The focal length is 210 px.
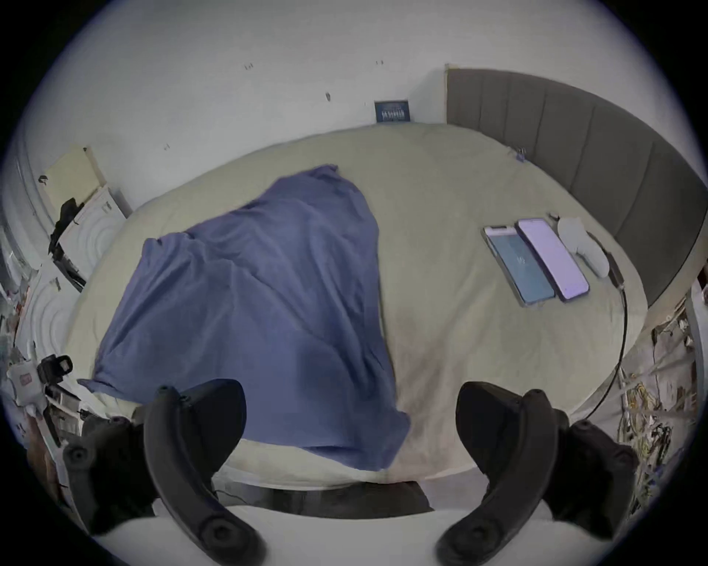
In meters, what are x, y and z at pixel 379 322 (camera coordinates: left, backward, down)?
(-0.028, -0.224, 0.042)

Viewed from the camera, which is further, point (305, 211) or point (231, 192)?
point (231, 192)

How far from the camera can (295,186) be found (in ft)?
1.253

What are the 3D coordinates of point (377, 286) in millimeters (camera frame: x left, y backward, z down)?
(-28, -250, 3)

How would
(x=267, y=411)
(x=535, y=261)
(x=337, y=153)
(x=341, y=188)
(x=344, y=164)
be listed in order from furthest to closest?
1. (x=337, y=153)
2. (x=344, y=164)
3. (x=341, y=188)
4. (x=535, y=261)
5. (x=267, y=411)

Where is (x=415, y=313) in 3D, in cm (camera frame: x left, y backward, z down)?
(-6.8, -22.4, 3.3)

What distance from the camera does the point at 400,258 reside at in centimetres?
27.3

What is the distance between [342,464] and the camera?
0.477ft

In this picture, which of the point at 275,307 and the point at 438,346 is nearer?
the point at 438,346

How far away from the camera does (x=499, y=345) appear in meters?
0.185

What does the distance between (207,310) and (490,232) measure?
0.445 metres

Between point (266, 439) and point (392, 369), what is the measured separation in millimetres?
146

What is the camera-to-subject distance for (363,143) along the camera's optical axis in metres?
0.595

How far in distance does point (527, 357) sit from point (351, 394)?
195 millimetres

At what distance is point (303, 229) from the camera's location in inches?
12.53

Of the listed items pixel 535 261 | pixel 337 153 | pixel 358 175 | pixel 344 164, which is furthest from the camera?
pixel 337 153

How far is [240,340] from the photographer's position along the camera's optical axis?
0.225 m

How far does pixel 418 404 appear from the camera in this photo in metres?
0.167

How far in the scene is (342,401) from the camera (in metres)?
0.176

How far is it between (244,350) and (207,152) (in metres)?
1.213

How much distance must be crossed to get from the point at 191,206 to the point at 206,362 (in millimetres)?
588

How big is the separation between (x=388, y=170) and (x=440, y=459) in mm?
509
